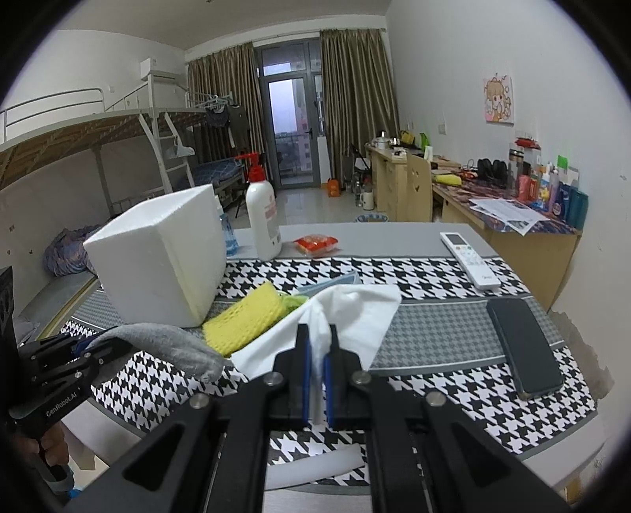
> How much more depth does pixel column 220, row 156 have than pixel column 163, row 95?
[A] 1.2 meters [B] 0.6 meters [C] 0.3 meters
[A] 1.2 meters
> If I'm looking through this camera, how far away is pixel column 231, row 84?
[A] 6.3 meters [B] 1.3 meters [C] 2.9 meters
[C] 2.9 meters
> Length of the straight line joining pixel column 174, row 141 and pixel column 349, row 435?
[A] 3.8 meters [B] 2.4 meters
[B] 2.4 meters
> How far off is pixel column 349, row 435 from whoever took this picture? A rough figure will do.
0.2 meters
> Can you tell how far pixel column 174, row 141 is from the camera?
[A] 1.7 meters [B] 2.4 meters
[A] 1.7 meters
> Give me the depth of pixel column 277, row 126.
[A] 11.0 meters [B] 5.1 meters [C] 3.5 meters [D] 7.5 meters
[C] 3.5 meters
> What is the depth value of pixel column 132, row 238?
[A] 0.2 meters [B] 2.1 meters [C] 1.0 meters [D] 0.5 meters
[A] 0.2 meters
